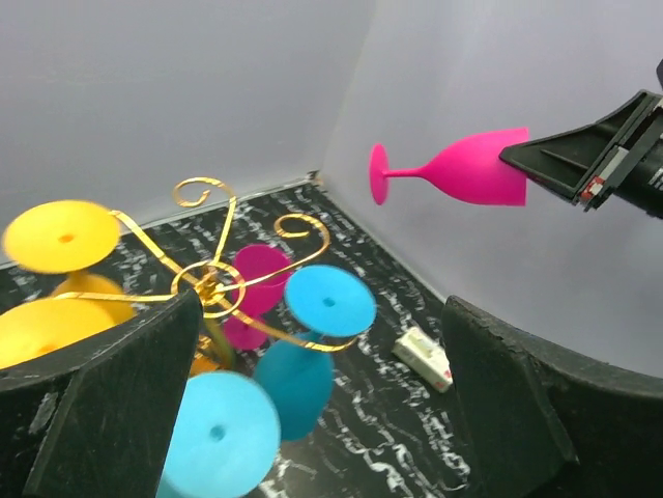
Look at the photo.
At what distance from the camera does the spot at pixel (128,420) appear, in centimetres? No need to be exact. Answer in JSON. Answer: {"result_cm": 10}
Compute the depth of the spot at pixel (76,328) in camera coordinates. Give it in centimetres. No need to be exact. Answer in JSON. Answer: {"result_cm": 25}
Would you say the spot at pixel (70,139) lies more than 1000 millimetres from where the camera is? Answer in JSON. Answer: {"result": false}
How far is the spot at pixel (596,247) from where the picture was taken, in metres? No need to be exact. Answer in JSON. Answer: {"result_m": 0.67}
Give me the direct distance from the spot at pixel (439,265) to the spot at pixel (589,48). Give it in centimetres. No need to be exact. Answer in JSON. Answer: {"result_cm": 48}
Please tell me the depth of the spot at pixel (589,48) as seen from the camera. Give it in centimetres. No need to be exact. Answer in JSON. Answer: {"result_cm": 58}
